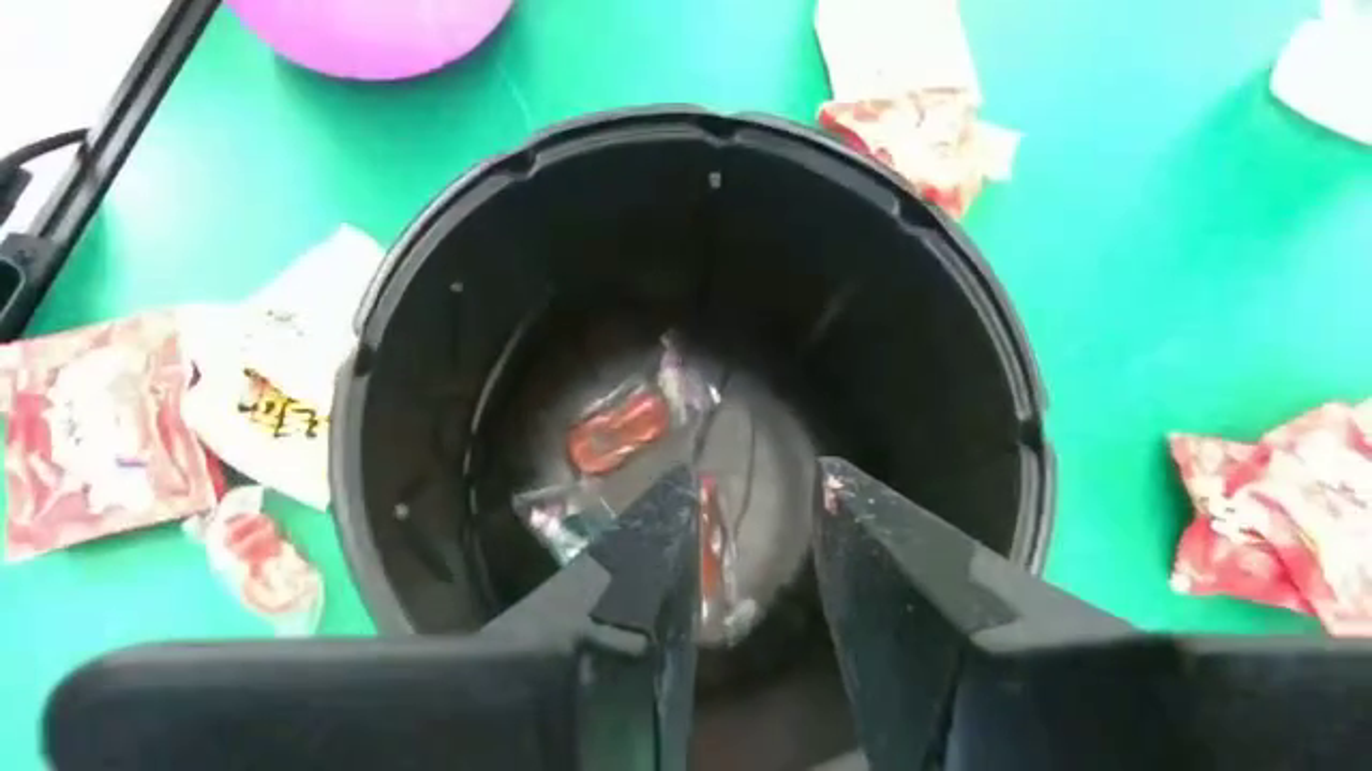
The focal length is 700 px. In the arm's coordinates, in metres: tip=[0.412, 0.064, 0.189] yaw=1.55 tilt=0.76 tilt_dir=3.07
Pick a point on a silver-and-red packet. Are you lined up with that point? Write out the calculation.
Silver-and-red packet: at (633, 437)
Spot straight below the gripper: (691, 606)
Error right in the picture ≈ -0.024 m
Error up in the picture ≈ 0.067 m
Picture right, in the arm's axes = (cos(yaw), sin(yaw)) = (cos(1.55), sin(1.55)) = (0.021, 1.000)
Picture up, in the arm's axes = (-sin(yaw), cos(yaw)) = (-1.000, 0.021)
Move = error right * picture right + error up * picture up = -0.024 * (0.021, 1.000) + 0.067 * (-1.000, 0.021) = (-0.068, -0.023) m
Target = tip + move = (0.412, 0.064) + (-0.068, -0.023) = (0.344, 0.041) m
Distance to move = sqrt((-0.068)^2 + (-0.023)^2) = 0.072 m
Lined up (within 0.02 m)? 0.072 >= 0.02, so no
